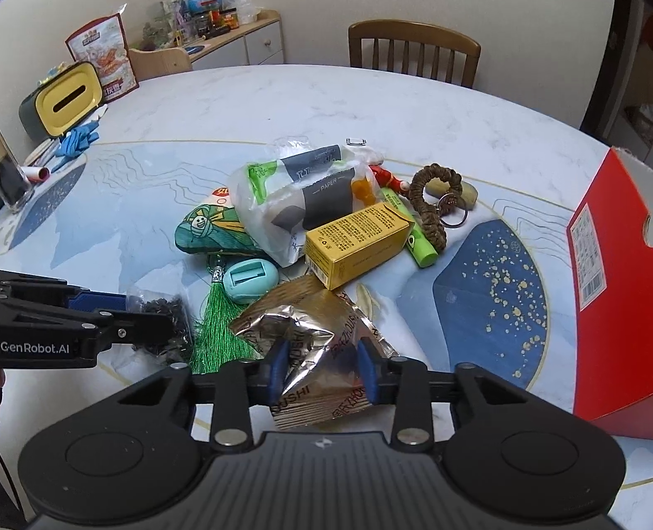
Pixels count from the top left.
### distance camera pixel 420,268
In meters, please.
0.234 meters.

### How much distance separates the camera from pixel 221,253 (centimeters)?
22.7 centimeters.

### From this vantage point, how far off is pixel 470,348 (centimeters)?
19.3 centimeters.

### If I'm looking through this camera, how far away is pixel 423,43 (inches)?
33.2 inches.

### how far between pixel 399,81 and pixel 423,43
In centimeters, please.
62.3 centimeters.

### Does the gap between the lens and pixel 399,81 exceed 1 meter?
No.

